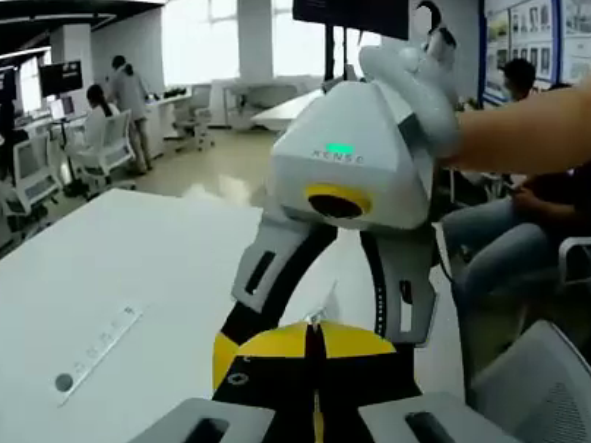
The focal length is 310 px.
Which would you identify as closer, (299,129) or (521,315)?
(299,129)

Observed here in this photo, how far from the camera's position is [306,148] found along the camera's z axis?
0.11 metres

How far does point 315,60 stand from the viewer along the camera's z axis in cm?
432.2

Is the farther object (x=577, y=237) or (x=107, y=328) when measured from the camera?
(x=577, y=237)

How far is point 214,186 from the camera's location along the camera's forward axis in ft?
10.05

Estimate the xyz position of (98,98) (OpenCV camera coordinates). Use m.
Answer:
(-1.909, -1.087, 2.352)

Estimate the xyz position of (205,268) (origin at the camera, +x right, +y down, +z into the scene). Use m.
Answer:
(-0.201, 0.108, 0.670)

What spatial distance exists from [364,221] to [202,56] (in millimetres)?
5693

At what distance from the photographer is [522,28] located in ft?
6.24

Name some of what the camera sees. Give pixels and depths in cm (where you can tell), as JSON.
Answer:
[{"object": "long flat strip", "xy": [95, 350], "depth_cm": 44.4}, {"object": "bare forearm", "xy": [556, 113]}]

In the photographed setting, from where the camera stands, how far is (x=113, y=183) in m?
3.07

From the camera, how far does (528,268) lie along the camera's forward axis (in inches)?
37.94

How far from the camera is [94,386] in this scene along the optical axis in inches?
14.82

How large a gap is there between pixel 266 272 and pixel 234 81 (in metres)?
5.29

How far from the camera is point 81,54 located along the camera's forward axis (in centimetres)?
473.4

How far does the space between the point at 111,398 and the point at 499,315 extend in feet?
5.26

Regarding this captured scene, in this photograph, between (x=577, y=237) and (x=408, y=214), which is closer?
(x=408, y=214)

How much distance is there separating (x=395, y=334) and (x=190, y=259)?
2.051 feet
